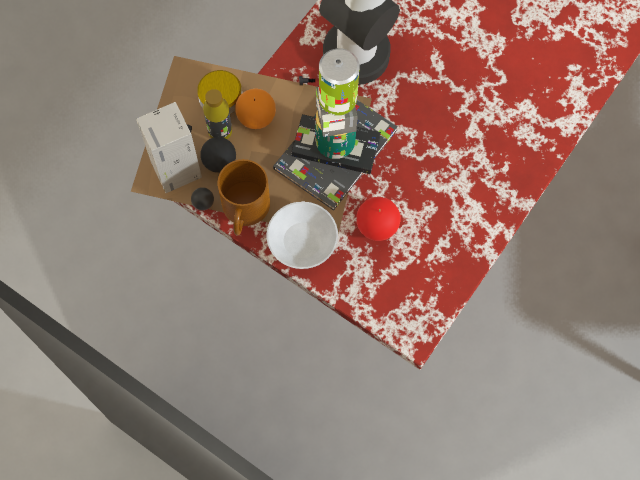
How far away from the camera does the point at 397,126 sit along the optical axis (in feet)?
6.861

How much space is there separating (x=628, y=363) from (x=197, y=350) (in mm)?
1097

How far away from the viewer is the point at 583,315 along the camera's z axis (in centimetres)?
283.3

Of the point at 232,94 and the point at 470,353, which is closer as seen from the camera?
the point at 232,94

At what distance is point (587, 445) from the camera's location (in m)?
2.721

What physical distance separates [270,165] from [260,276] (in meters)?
0.822

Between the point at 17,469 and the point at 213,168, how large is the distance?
3.625 feet

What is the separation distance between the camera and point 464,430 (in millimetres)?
2732

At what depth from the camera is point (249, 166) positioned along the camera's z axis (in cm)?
199.2

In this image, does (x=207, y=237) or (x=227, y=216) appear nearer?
(x=227, y=216)

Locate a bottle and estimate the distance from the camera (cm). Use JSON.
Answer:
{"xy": [217, 115], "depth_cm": 199.7}

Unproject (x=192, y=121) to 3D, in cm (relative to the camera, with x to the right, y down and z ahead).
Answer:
(-24.5, -22.8, 210.9)

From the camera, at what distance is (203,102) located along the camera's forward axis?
2.086 meters

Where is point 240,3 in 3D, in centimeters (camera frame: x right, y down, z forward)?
(-22.7, -67.6, 313.9)

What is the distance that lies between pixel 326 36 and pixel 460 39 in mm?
268

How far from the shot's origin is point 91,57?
3.078 meters

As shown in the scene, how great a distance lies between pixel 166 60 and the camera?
10.092ft

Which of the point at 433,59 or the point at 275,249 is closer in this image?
the point at 275,249
